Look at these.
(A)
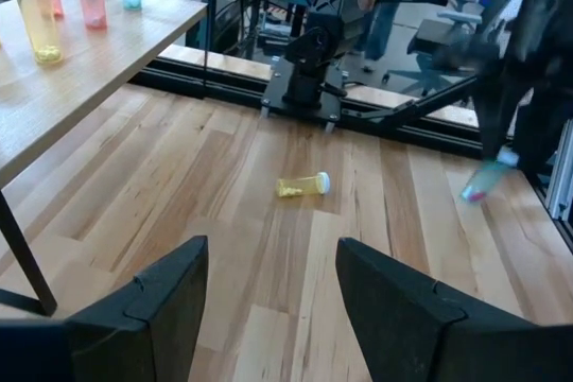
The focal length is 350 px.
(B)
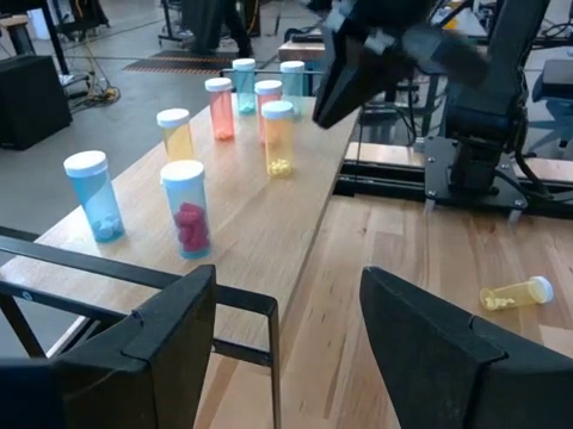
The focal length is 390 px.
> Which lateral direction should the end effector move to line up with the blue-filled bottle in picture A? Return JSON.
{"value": "right"}
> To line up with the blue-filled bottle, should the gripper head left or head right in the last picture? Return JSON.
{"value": "left"}
